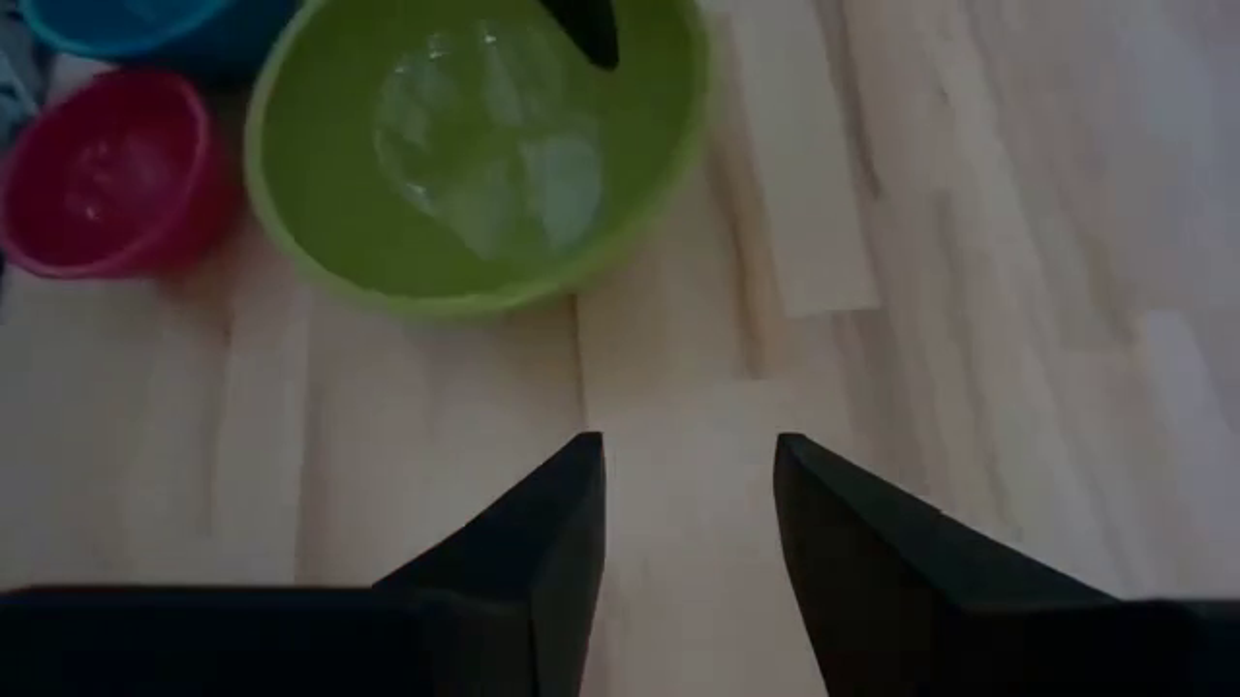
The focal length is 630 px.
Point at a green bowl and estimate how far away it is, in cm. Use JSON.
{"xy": [467, 161], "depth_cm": 31.0}
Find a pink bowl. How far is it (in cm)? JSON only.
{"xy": [123, 181], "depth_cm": 34.1}
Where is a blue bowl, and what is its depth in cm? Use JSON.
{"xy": [196, 37], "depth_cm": 30.9}
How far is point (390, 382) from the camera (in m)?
0.30
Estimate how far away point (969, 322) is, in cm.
26.9
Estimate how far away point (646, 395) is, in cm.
28.3
